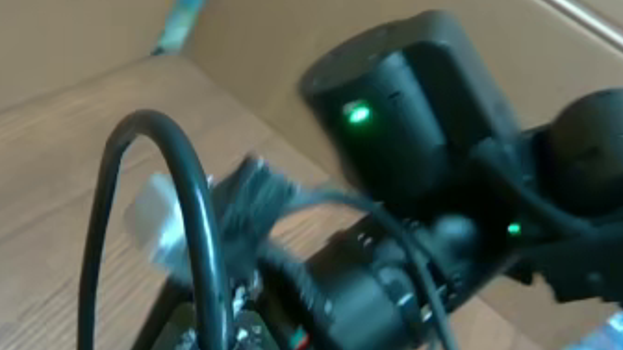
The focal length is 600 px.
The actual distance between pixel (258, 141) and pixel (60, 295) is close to 47.4 cm.
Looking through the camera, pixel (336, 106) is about 25.4 cm away.
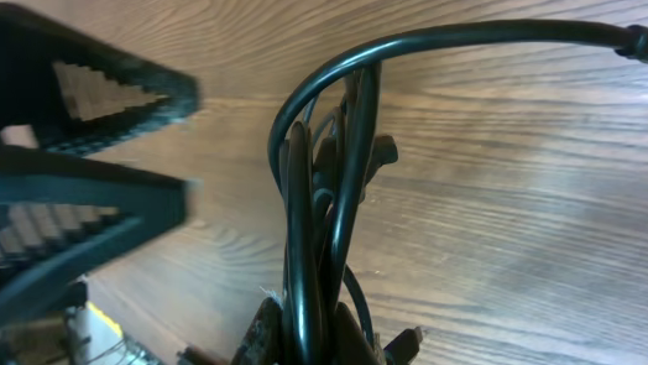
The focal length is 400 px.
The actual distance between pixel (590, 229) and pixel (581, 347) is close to 8.0 cm.
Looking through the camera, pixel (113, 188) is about 10.0 cm away.
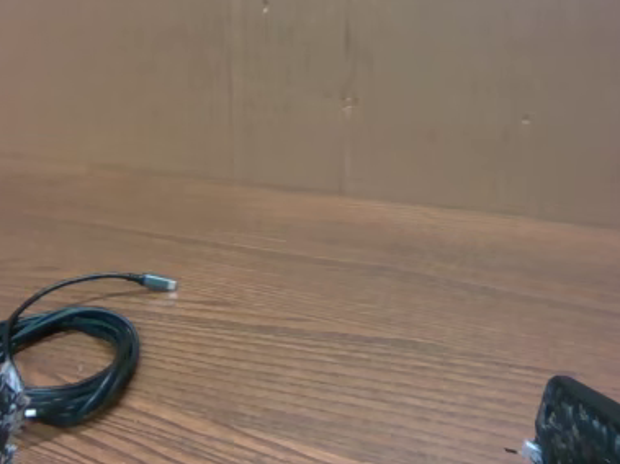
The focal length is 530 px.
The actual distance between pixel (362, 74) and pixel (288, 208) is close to 17.6 cm.
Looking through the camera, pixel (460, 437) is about 33.1 cm away.
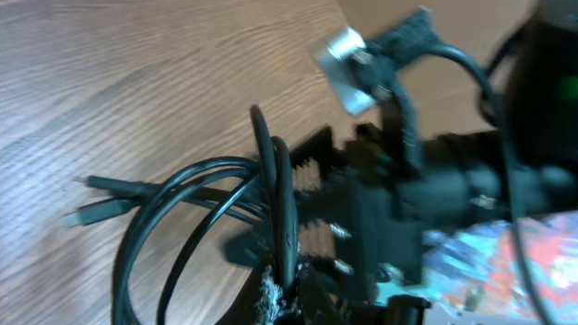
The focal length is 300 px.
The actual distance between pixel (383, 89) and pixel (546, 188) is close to 10.7 cm.
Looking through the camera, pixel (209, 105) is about 44.0 cm away.
